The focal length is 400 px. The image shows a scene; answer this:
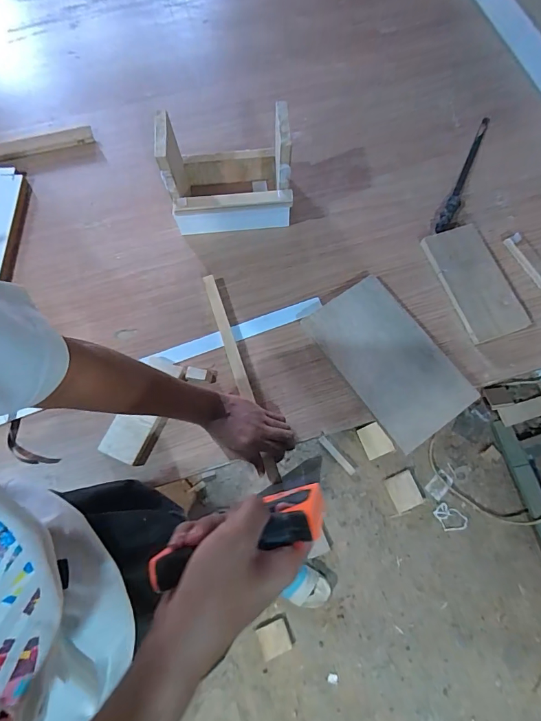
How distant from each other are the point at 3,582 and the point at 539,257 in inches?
32.34

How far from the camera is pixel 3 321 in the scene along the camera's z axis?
290mm

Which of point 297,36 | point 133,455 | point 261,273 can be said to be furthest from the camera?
point 297,36

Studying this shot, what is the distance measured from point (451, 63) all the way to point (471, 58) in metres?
0.039

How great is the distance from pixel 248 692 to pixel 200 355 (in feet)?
3.451

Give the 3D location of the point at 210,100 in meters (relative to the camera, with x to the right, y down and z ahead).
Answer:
(-0.129, -0.565, 0.863)

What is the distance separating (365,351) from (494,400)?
0.911 m

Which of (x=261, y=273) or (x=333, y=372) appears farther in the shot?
(x=261, y=273)

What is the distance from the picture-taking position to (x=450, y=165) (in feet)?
2.472

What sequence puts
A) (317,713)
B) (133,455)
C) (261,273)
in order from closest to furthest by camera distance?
(133,455) < (261,273) < (317,713)

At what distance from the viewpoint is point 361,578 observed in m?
1.215

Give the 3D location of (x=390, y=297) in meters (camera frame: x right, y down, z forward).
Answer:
(0.198, -0.104, 0.655)

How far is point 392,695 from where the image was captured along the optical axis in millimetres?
1114

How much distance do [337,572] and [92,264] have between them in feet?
3.586

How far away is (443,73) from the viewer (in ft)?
2.798

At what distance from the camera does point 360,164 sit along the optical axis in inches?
30.44

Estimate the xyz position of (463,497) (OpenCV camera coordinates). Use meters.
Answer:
(0.612, 0.434, 1.261)

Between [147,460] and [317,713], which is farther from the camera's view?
[317,713]

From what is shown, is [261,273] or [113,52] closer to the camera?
[261,273]

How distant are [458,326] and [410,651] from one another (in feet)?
3.277

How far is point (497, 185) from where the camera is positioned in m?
0.737

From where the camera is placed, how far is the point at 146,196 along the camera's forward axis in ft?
2.472

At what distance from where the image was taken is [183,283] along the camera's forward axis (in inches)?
27.36
